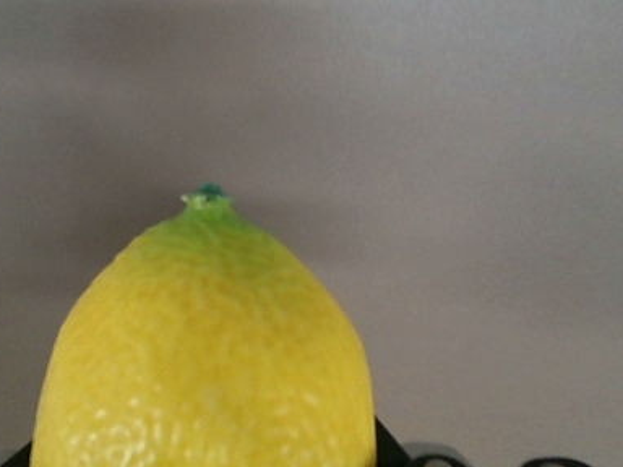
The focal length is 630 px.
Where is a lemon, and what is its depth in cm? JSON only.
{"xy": [205, 420], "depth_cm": 9.0}
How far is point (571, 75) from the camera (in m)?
0.269
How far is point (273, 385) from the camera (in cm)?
9.4
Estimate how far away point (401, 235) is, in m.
0.293
